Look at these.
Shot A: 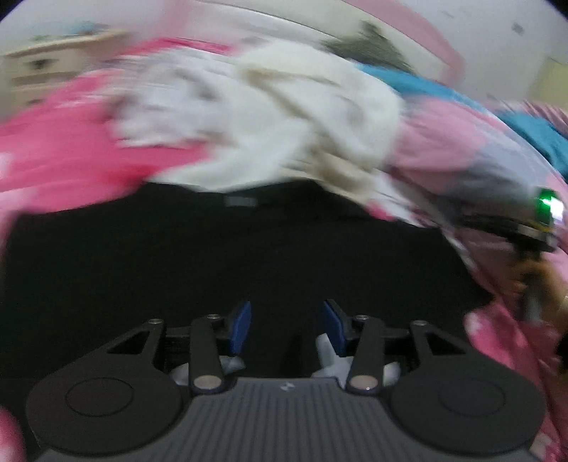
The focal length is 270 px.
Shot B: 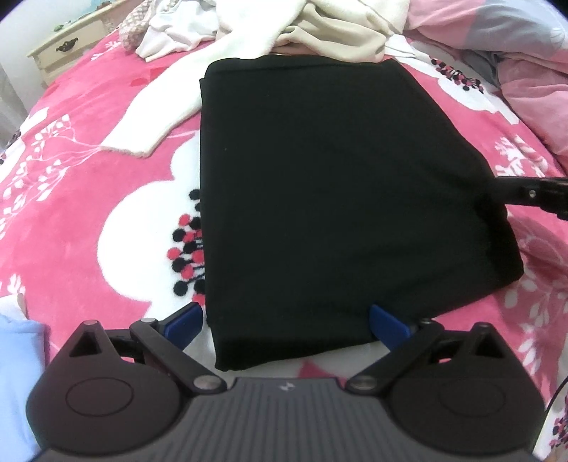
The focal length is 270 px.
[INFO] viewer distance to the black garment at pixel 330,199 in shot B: 16.9 centimetres
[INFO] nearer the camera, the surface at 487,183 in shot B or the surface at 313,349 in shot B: the surface at 313,349 in shot B
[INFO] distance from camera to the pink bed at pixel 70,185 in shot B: 19.7 centimetres
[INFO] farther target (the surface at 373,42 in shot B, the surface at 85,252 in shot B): the surface at 373,42 in shot B
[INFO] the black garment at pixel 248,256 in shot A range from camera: 23.4 centimetres
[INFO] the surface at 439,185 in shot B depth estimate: 17.2 centimetres
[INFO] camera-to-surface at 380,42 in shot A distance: 80.8 centimetres
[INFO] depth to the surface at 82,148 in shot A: 25.5 centimetres
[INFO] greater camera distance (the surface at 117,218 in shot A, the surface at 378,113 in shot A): the surface at 378,113 in shot A
